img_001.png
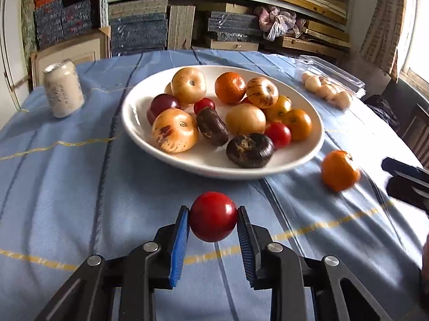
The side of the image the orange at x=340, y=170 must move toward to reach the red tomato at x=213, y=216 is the left.
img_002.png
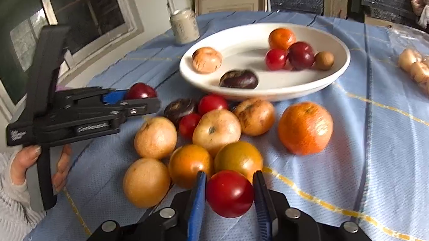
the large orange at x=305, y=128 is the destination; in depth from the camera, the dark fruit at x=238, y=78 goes closer
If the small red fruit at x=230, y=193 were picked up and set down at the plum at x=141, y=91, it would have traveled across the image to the left.
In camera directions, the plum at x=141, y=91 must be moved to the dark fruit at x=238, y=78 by 11.9 cm right, 1.4 cm up and 0.6 cm forward.
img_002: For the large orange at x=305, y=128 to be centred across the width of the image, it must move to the left.
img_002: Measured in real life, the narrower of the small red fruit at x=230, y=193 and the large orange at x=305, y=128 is the small red fruit.
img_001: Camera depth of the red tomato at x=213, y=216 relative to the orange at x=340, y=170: closer.
